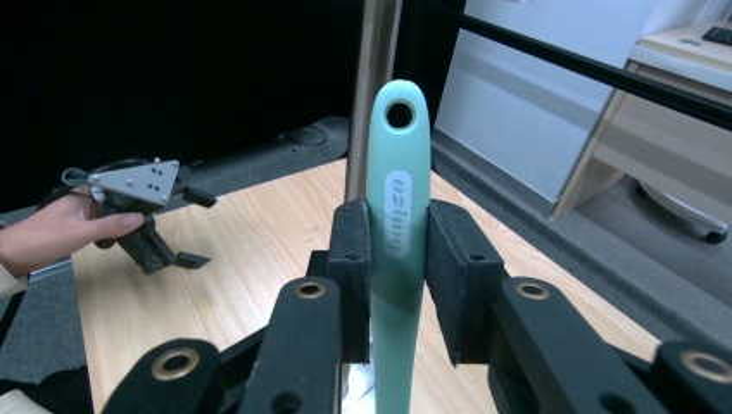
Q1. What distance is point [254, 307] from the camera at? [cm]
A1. Estimated at 47.5 centimetres.

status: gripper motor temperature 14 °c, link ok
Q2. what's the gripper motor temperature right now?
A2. the gripper motor is at 14 °c.

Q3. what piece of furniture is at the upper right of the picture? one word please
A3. desk

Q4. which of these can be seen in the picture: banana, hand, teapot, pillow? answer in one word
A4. hand

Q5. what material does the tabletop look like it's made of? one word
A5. wood

